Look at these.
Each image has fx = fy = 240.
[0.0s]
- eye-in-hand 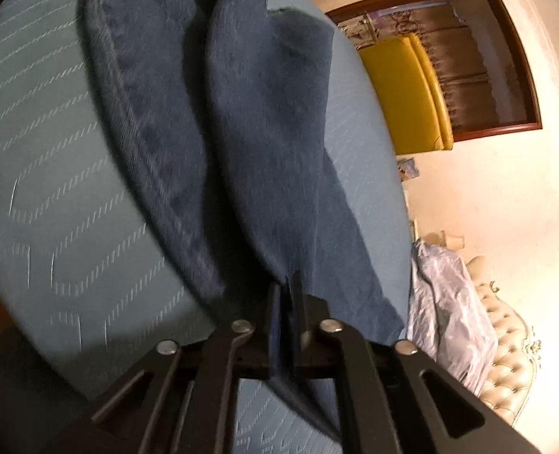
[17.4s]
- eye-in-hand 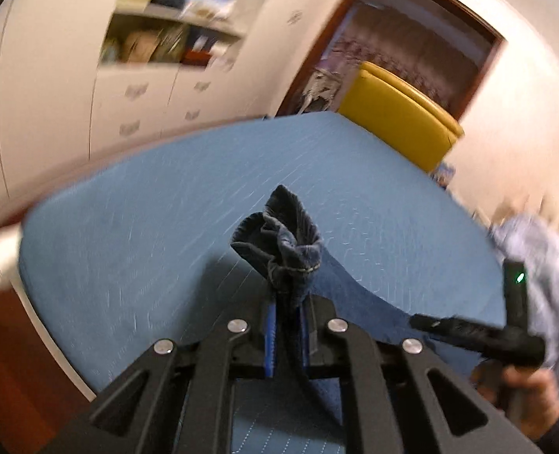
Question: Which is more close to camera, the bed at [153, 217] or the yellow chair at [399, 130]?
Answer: bed

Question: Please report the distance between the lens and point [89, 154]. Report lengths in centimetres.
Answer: 94.7

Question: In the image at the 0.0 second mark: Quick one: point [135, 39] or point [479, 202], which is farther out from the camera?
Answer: point [479, 202]

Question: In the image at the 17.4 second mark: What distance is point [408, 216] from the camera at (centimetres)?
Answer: 65.7

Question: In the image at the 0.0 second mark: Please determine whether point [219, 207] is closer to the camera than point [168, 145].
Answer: No.

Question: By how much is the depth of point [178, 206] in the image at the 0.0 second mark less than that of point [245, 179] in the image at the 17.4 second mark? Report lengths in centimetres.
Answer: 31.9

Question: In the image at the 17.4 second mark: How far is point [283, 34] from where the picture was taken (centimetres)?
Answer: 148.3

